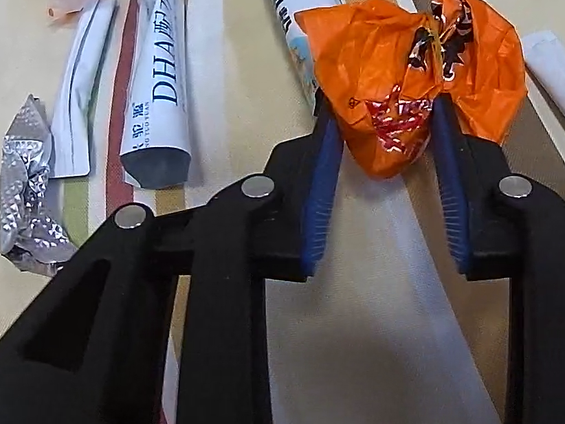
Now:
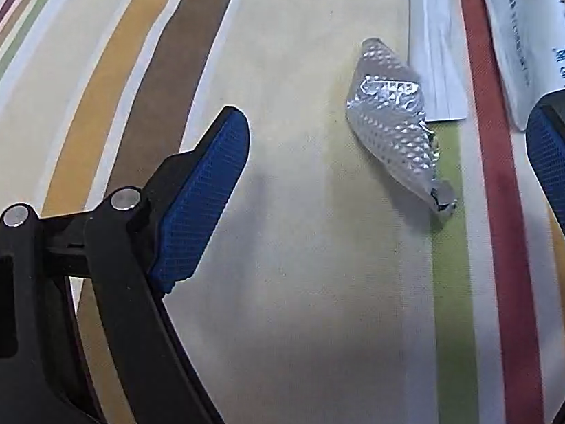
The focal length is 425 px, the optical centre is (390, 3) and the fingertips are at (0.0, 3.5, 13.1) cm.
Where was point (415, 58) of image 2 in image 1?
[56, 112]
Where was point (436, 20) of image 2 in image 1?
[74, 70]
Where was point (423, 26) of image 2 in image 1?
[65, 77]
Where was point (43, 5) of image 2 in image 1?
out of view
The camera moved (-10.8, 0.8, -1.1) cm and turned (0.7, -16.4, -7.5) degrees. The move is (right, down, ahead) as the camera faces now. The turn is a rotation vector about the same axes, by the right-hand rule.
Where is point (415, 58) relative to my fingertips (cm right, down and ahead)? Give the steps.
In image 1: (56, 112)
Lens distortion: too large to triangulate
Depth ~ 17.0 cm
Right of the camera = (x - centre x) * depth / focal length = (415 - 390) * 17.0 / 425 = 1.0 cm
Down from the camera = (y - centre y) * depth / focal length = (58 - 3) * 17.0 / 425 = 2.2 cm
From the fingertips = (right, down, depth) - fingertips = (1.0, 2.2, 17.0) - (0.0, 3.5, 13.1) = (1.0, -1.3, 3.9) cm
Would the fingertips close on that exact spot? no
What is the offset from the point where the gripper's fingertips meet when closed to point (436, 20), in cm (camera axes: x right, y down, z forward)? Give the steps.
In image 1: (74, 70)
Lens distortion: too large to triangulate
Depth ~ 18.0 cm
Right of the camera = (x - centre x) * depth / focal length = (436 - 390) * 18.0 / 425 = 1.9 cm
Down from the camera = (y - centre y) * depth / focal length = (20 - 3) * 18.0 / 425 = 0.7 cm
From the fingertips = (right, down, depth) - fingertips = (1.9, 0.7, 18.0) - (0.0, 3.5, 13.1) = (1.9, -2.8, 4.9) cm
Would the fingertips close on that exact spot? no
